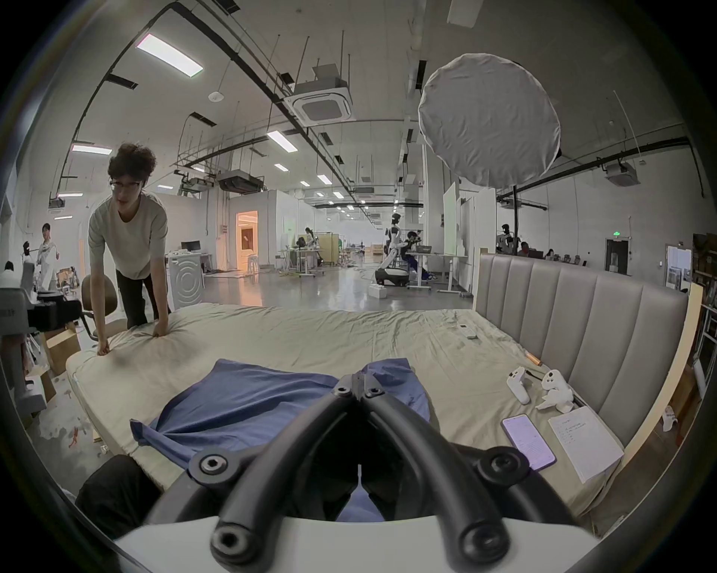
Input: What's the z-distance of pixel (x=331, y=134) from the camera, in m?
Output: Maybe 6.286 m.
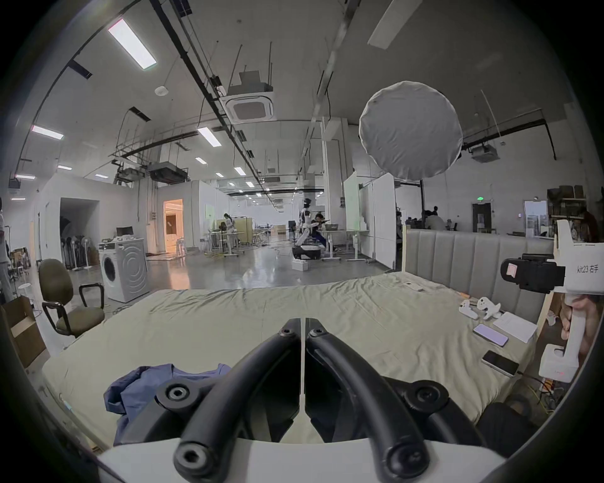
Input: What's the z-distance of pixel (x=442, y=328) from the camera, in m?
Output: Maybe 0.514 m.
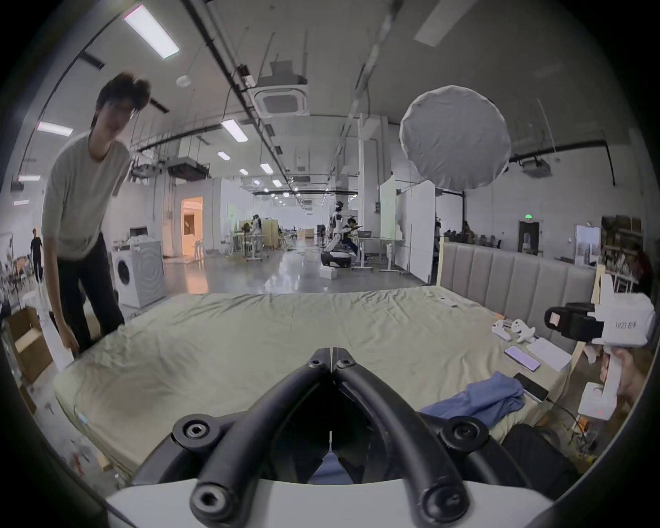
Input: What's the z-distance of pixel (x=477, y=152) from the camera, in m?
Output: Maybe 0.971 m.
